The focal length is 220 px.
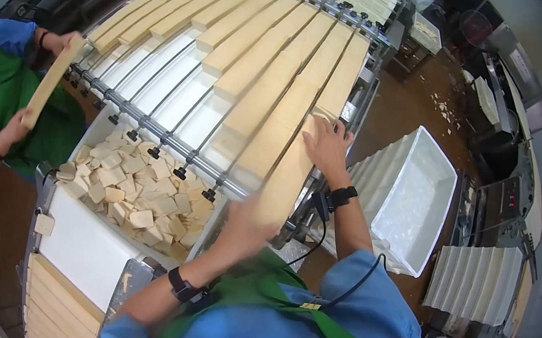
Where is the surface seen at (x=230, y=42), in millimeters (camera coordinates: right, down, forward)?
(-127, -427, 649)

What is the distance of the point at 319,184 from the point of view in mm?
629

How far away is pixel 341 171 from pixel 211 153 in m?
0.337

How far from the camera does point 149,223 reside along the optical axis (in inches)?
26.07

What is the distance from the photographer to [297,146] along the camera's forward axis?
0.564 m

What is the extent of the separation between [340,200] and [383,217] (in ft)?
2.157

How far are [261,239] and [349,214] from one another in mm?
190

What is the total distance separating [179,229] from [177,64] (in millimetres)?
586

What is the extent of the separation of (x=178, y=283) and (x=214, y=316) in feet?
0.283

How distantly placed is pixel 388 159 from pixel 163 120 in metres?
1.121

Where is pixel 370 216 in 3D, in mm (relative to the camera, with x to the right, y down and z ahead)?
(420, 196, 857)

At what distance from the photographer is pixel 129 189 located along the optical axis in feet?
2.315

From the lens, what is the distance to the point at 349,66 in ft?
2.264

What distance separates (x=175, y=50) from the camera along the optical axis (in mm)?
646

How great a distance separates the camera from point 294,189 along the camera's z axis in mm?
507

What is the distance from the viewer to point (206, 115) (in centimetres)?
59.5

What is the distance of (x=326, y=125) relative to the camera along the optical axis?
0.559 m

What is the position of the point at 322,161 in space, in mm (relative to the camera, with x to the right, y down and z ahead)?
(119, -17, 509)
